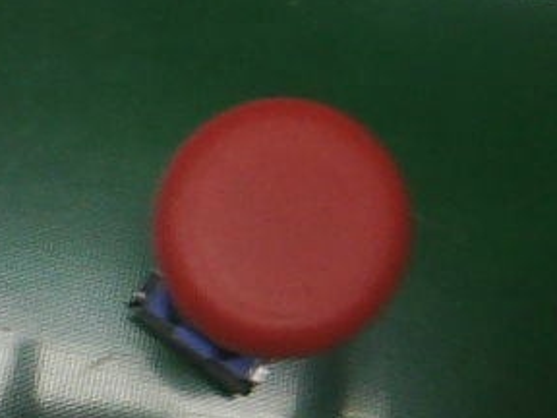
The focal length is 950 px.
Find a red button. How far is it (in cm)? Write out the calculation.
Position in the image: (283, 204)
Edge pixels: (283, 99), (283, 357)
Apparent size = 357 - 99 = 258 px
Real size ~ 3.9 cm
Depth = focal length * real size / apparent size = 950 * 3.9 / 258 = 14.4 cm
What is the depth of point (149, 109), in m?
0.215
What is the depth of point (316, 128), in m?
0.147
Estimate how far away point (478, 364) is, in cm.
20.4
